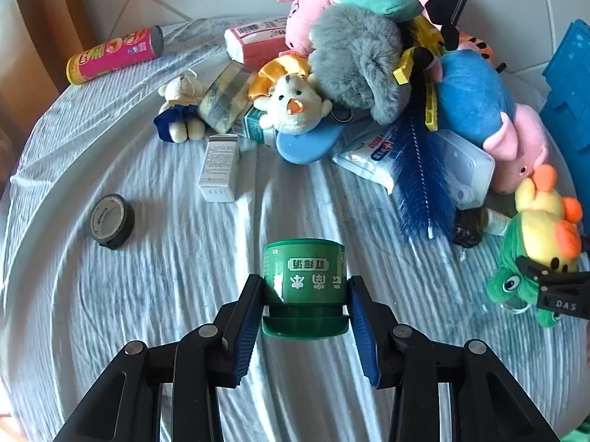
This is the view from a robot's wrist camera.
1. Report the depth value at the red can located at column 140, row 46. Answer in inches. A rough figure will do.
roughly 12 inches
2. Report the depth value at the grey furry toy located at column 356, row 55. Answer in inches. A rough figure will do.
roughly 7 inches
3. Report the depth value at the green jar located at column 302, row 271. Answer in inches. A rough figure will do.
roughly 4 inches
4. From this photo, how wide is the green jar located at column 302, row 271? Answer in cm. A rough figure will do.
roughly 3 centimetres
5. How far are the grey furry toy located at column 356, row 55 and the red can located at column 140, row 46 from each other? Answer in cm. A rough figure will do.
roughly 38 centimetres
